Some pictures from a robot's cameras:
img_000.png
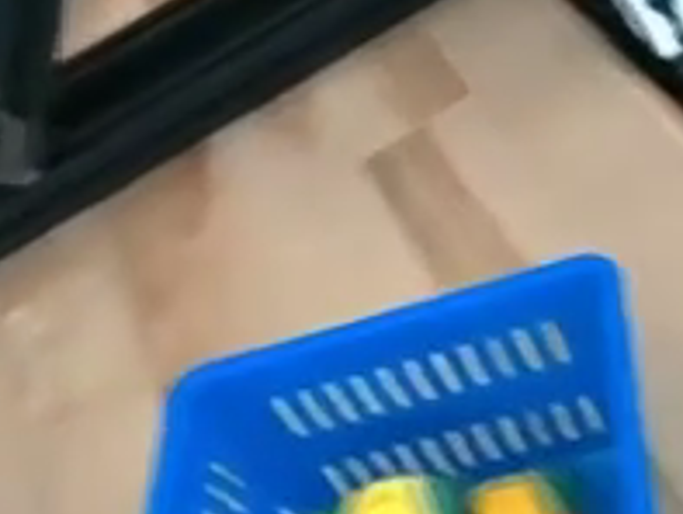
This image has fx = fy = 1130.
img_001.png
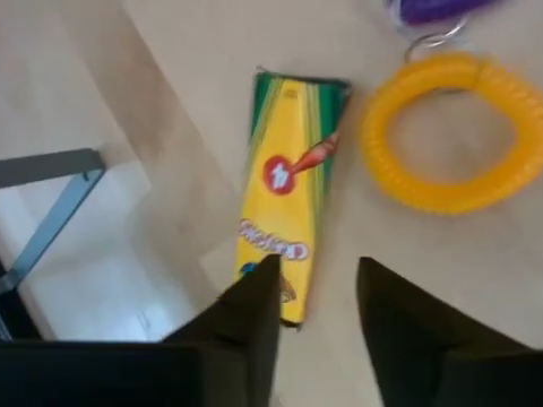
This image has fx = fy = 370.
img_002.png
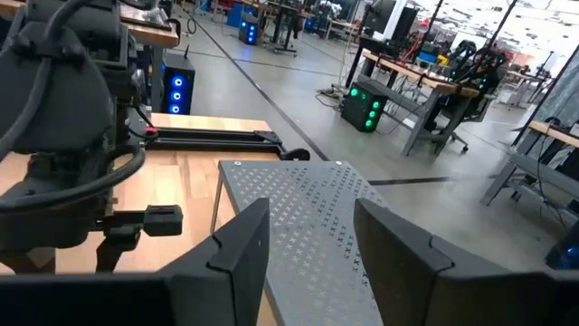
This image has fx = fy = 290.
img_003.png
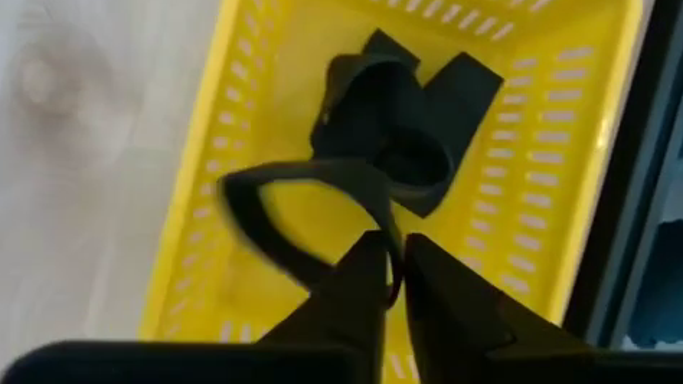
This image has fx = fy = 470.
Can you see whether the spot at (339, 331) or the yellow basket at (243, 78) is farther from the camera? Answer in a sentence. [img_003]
It would be the yellow basket at (243, 78).
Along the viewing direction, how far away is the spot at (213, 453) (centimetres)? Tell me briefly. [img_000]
Around 29.2 cm.
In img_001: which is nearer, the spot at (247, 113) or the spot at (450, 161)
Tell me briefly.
The spot at (450, 161), it seems.
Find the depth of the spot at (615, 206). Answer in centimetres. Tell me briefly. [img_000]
Roughly 34.8 cm.
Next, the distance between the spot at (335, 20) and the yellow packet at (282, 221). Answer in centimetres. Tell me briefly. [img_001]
About 7.9 cm apart.
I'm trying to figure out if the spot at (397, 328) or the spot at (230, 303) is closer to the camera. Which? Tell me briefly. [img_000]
Looks like the spot at (397, 328).
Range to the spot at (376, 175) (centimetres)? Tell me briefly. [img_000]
Approximately 41.9 cm.
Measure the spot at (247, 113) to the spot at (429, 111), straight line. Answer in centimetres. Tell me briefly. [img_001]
Approximately 7.8 cm.
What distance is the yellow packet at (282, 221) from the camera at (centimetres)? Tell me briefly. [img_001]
Maybe 15.1 cm.
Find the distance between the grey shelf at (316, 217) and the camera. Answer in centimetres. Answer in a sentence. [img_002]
The grey shelf at (316, 217) sits about 34.6 cm away.
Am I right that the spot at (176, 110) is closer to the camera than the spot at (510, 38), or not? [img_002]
Yes
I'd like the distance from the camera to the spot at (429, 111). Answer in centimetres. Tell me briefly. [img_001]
About 12.1 cm.
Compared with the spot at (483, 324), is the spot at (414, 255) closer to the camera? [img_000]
No
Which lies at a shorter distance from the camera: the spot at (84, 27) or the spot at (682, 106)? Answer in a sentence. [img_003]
The spot at (84, 27) sits closer.
